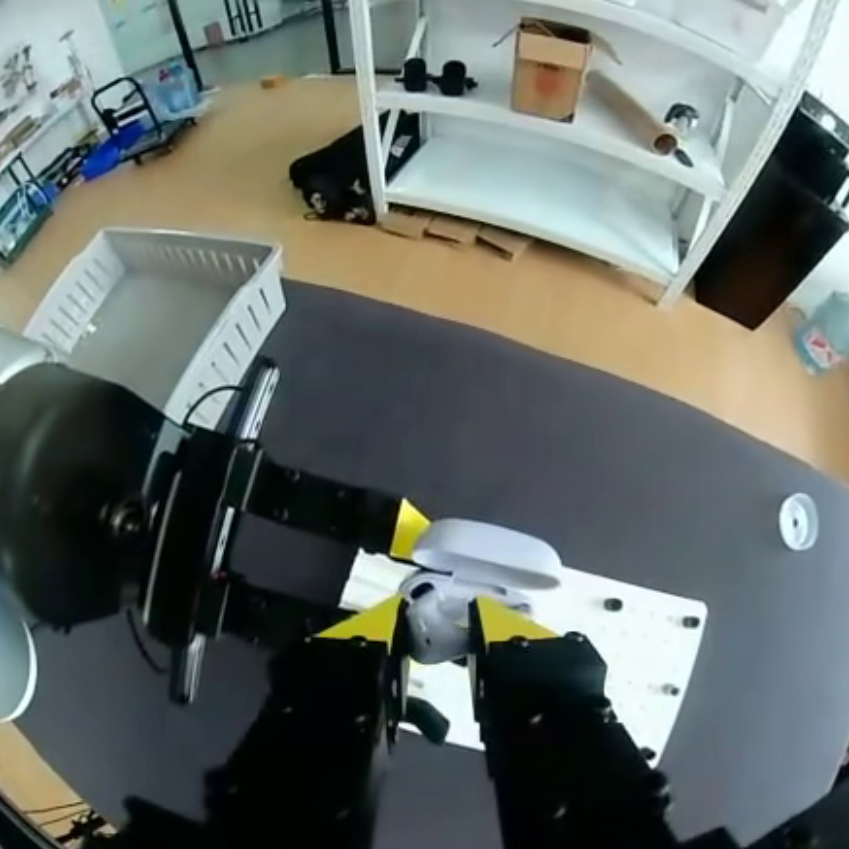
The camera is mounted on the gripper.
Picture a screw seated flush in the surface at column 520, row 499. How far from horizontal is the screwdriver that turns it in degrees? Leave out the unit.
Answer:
90
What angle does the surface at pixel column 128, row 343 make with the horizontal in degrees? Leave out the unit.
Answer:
1
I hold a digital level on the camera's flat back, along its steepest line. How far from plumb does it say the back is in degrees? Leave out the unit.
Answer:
67
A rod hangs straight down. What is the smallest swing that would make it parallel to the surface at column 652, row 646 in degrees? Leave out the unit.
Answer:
89
